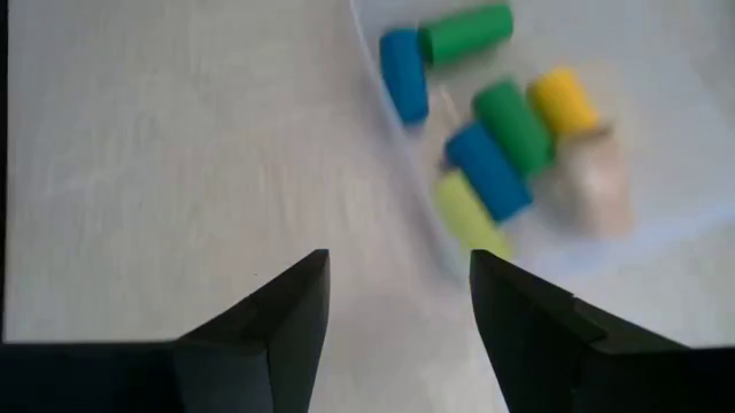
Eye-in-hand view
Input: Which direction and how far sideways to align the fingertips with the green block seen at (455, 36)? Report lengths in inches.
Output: 1.9 inches right
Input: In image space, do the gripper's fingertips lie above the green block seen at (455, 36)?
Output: no
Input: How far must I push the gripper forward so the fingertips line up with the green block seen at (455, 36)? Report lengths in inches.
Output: about 7.1 inches
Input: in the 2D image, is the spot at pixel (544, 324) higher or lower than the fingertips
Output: lower
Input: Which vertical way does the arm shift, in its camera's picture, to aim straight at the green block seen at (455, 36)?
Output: up
